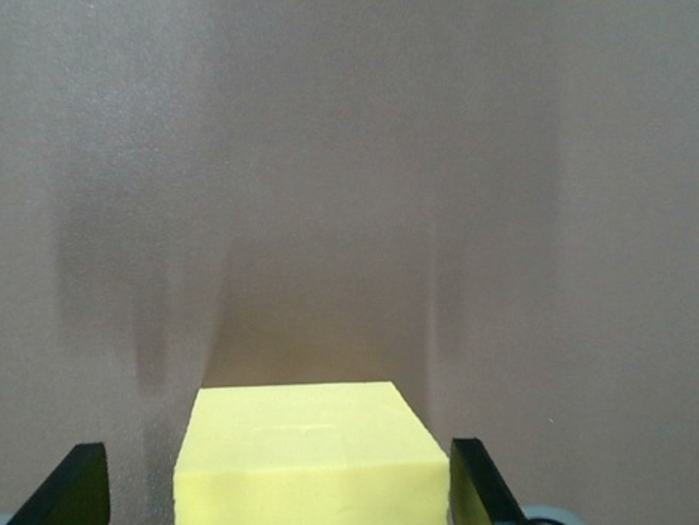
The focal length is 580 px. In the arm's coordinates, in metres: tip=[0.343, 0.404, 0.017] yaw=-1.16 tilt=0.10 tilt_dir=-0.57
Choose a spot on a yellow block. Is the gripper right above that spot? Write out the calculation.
Yellow block: at (311, 485)
Where the gripper would land: (279, 450)
Offset right in the picture ≈ 0.006 m
Offset up in the picture ≈ 0.007 m (measured in the arm's xy plane; from this camera angle, the point appears below the landing spot)
Picture right, in the arm's axes = (cos(yaw), sin(yaw)) = (cos(-1.16), sin(-1.16)) = (0.399, -0.917)
Picture up, in the arm's axes = (-sin(yaw), cos(yaw)) = (0.917, 0.399)
Move = offset right × picture right + offset up × picture up = 0.006 × (0.399, -0.917) + 0.007 × (0.917, 0.399) = (0.009, -0.003) m
New position = tip + move = (0.343, 0.404) + (0.009, -0.003) = (0.352, 0.401) m
Length of the move = √(0.009² + (-0.003)²) = 0.009 m
Lined up (within 0.02 m)? 0.009 < 0.02, so yes
